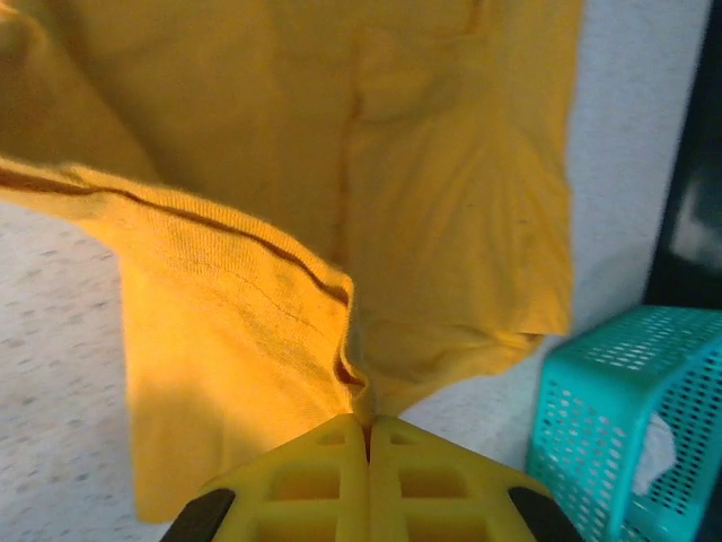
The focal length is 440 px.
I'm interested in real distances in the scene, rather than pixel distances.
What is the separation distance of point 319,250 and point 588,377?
10.43 inches

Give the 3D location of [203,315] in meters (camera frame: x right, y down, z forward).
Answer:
(-0.064, 0.016, 0.176)

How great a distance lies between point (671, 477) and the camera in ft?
1.769

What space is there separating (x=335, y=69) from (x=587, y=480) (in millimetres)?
375

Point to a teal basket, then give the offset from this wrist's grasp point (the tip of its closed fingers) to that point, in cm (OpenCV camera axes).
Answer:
(609, 418), offset (19.0, 7.6, 24.5)

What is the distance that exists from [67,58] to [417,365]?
248 millimetres

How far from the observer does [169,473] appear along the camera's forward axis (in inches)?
8.13

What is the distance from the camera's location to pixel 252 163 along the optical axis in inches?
7.76

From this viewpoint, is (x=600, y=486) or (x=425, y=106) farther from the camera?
(x=600, y=486)

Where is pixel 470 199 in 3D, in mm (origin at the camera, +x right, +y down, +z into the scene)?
(69, -49, 283)

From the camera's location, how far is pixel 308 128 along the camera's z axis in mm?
209

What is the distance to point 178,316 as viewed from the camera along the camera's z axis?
182mm

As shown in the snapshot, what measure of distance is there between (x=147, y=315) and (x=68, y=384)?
0.044 metres

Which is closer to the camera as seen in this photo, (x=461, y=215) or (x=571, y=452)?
(x=461, y=215)

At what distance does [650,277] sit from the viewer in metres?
0.502

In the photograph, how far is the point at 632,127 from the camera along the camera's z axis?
38.5 centimetres

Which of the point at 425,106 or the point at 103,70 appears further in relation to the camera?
the point at 425,106

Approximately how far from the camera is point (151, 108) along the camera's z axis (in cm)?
16.9
